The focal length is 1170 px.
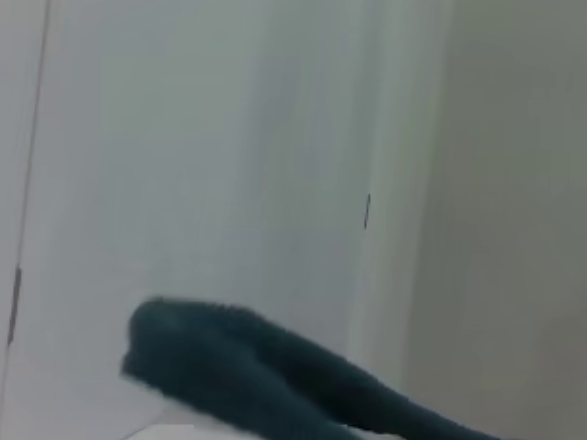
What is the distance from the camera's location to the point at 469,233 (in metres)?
1.813

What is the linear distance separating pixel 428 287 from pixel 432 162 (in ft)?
0.646

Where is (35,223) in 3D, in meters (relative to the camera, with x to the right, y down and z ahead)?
(-0.153, 0.002, 0.700)

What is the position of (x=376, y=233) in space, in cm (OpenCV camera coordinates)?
(10.8, 1.8, 151.5)

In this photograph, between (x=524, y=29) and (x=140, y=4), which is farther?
(x=524, y=29)

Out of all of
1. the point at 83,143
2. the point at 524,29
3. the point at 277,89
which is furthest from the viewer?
the point at 524,29

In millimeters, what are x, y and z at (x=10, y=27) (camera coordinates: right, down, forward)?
(-154, -105, 639)

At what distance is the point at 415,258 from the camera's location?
180.7 cm

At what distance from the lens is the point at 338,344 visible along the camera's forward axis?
4.646 feet

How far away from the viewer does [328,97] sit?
1.214 meters

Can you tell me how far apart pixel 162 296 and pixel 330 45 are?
401mm

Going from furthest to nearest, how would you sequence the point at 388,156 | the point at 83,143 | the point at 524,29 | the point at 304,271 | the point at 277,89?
the point at 524,29 → the point at 388,156 → the point at 304,271 → the point at 277,89 → the point at 83,143

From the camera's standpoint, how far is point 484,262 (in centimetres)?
180.9

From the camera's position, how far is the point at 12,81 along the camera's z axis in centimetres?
65.1

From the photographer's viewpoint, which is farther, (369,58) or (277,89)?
(369,58)

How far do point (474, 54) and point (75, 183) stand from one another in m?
1.155

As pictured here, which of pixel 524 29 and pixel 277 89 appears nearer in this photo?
pixel 277 89

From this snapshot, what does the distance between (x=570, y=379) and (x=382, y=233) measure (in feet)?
1.460

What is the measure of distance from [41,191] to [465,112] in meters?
1.185

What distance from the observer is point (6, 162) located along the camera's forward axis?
0.659 m

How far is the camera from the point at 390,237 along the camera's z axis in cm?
159.1

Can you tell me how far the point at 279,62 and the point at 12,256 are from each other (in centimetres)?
42.4

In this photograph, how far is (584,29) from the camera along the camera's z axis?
5.707 feet
